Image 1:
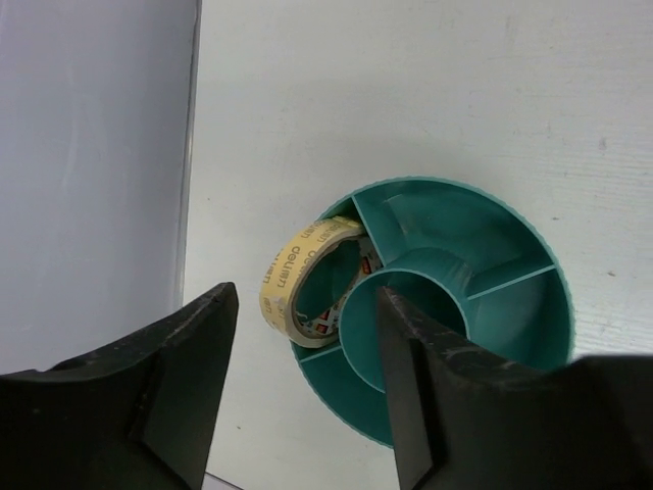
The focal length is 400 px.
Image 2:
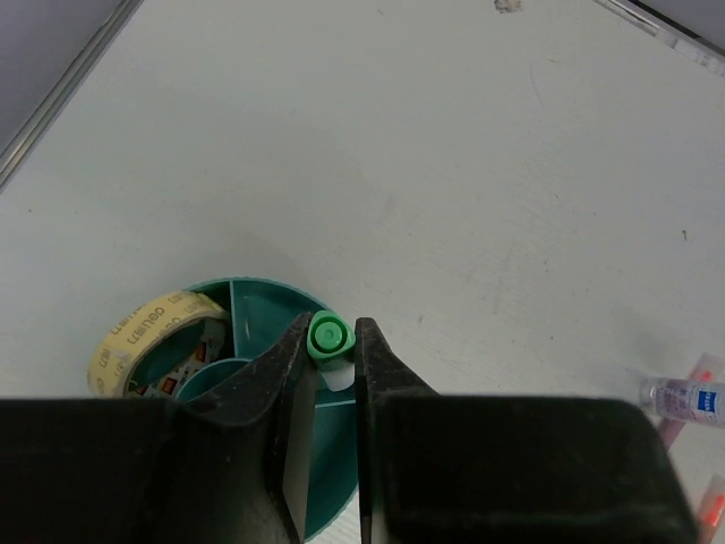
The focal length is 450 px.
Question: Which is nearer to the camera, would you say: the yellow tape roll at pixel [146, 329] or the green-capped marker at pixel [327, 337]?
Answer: the green-capped marker

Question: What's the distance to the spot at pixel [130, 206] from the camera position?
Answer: 33.6 centimetres

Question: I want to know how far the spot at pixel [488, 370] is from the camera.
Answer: 35.4 centimetres

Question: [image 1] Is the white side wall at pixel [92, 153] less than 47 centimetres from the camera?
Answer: yes

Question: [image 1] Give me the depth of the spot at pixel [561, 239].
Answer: 25.8 centimetres

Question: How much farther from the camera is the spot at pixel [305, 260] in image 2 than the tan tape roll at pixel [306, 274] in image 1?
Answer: 14.8 centimetres

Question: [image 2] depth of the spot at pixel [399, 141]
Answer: 37.3 centimetres

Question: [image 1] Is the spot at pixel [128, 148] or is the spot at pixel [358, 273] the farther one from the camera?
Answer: the spot at pixel [128, 148]

